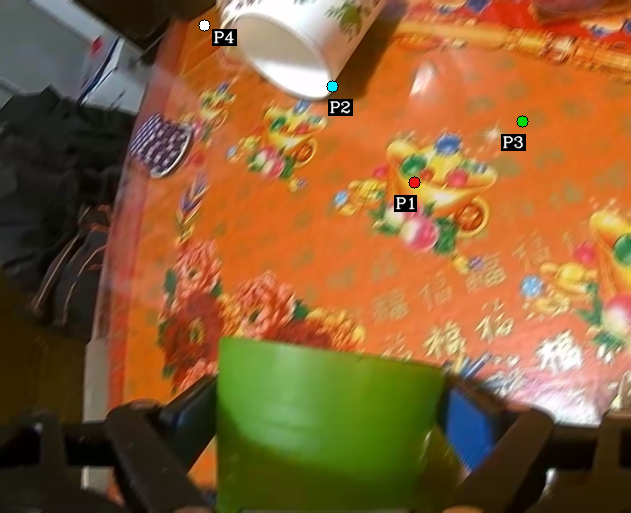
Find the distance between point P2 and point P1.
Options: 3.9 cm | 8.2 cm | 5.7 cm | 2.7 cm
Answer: 8.2 cm
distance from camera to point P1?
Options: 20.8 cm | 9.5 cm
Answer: 20.8 cm
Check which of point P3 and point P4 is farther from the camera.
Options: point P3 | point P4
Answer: point P4
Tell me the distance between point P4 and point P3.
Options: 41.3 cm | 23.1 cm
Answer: 41.3 cm
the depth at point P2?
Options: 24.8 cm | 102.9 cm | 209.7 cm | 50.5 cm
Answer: 24.8 cm
